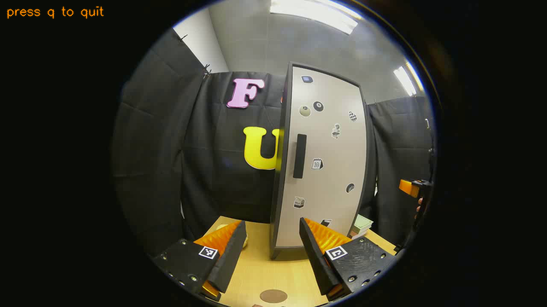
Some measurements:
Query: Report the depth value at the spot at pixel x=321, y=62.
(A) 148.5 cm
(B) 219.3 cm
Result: (A) 148.5 cm
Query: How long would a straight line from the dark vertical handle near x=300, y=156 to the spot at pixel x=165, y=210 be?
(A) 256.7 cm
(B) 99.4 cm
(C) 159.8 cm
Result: (B) 99.4 cm
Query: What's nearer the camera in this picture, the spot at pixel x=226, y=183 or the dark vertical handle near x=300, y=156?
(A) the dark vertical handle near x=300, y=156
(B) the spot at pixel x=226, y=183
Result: (A) the dark vertical handle near x=300, y=156
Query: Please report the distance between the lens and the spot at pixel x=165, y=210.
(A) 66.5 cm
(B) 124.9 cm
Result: (A) 66.5 cm
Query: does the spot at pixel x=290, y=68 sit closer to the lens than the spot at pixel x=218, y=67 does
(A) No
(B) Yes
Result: (B) Yes
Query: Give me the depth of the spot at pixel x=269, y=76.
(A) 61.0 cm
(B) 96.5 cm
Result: (B) 96.5 cm
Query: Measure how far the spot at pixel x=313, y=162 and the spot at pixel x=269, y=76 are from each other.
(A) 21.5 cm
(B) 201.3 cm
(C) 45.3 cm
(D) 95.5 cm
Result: (D) 95.5 cm
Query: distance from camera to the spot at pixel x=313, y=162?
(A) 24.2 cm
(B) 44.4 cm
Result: (B) 44.4 cm
